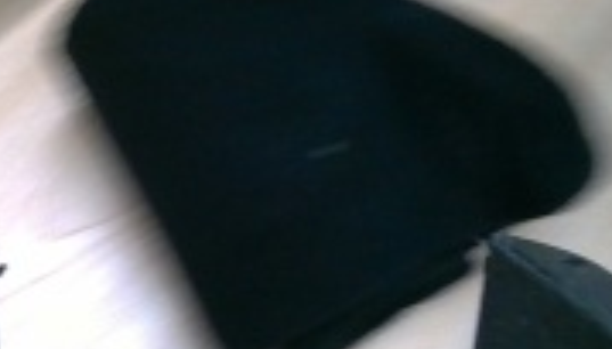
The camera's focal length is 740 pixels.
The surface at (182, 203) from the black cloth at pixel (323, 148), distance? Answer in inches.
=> 1.5 in
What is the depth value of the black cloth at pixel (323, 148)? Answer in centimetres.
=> 18.8 cm
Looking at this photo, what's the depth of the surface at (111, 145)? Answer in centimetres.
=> 18.3 cm
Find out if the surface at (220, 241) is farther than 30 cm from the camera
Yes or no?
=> no
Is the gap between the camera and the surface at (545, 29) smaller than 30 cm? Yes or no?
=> yes
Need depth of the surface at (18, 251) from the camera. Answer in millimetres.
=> 167 mm
